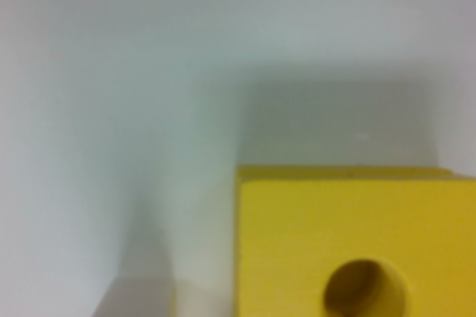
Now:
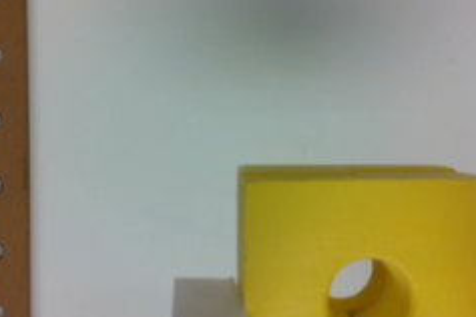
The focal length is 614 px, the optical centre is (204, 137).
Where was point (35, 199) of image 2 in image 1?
out of view
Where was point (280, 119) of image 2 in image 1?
[322, 120]
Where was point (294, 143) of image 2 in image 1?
[344, 158]
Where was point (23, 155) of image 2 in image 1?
out of view
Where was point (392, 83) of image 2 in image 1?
out of view
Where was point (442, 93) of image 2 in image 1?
out of view
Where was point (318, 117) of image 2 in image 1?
[383, 117]
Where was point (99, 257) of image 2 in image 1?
out of view
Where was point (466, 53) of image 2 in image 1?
out of view
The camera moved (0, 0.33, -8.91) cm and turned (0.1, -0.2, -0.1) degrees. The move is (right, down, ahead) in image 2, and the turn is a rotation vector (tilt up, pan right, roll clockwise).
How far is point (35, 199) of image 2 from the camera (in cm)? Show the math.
Same point in image 1: out of view, so can't triangulate
Depth by eye ≈ 24.1 cm
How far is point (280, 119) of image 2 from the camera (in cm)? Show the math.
Same point in image 1: (322, 120)
Lens distortion: small
Corrected for the turn = (322, 120) rotated by (-0.1, 0.2, 0.1) degrees = (324, 121)
Parallax in x = 324 - 280 = 44 px
Pixels from centre = 324 - 204 = 120 px
Depth = (focal length * move right - pixels from centre * move ahead) / parallax = (614 * 0 - 120 * (-8.91)) / 44 = (0 - (-1069.2)) / 44 = 1069.2 / 44 = 24.3 cm
